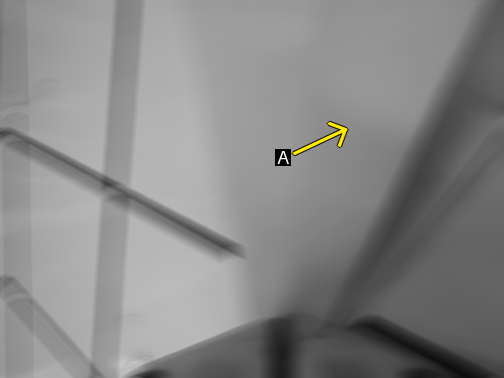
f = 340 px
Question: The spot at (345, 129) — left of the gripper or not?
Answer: No.

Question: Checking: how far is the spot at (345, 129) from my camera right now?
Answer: Roughly 7 cm.

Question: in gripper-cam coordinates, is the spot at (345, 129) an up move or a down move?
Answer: Up.

